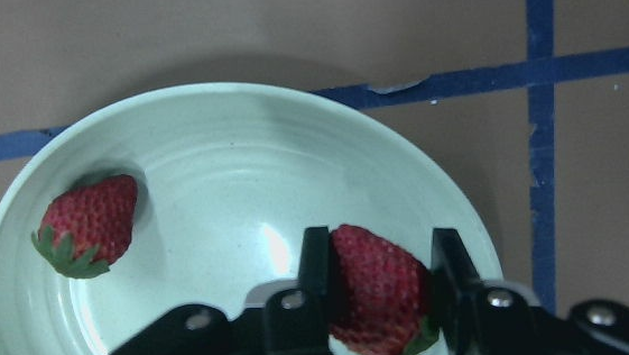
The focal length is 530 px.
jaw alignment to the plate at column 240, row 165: 2.0 inches to the left, then 0.7 inches up
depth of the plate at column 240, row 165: 7.8 inches
